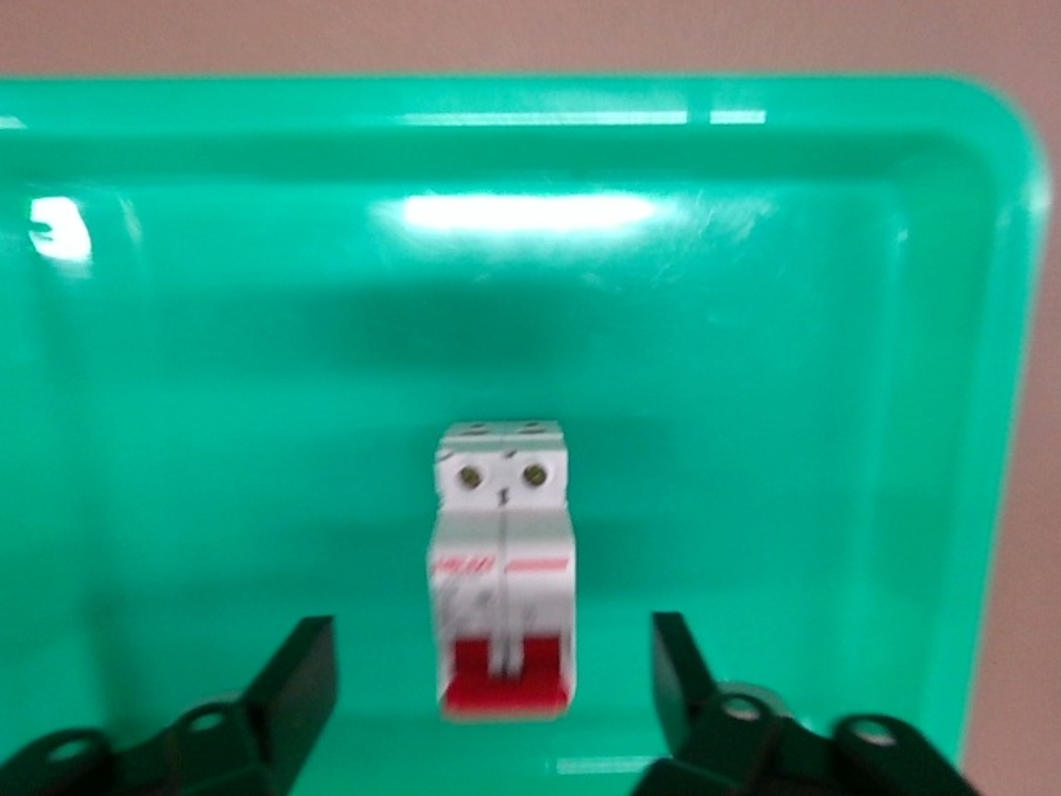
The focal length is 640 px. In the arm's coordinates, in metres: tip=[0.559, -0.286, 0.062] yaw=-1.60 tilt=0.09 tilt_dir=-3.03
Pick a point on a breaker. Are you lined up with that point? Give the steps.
Breaker: pixel (501, 572)
Spot straight below the gripper: (492, 634)
Error right in the image ≈ 0.003 m
Error up in the image ≈ 0.017 m
Image right, in the arm's axes = (cos(yaw), sin(yaw)) = (cos(-1.60), sin(-1.60)) = (-0.029, -1.000)
Image up, in the arm's axes = (-sin(yaw), cos(yaw)) = (1.000, -0.029)
Move = error right × image right + error up × image up = 0.003 × (-0.029, -1.000) + 0.017 × (1.000, -0.029) = (0.017, -0.003) m
Goal = tip + move = (0.559, -0.286) + (0.017, -0.003) = (0.576, -0.289) m
Distance to move = √(0.017² + (-0.003)²) = 0.017 m
Lined up (within 0.02 m)? 0.017 < 0.02, so yes
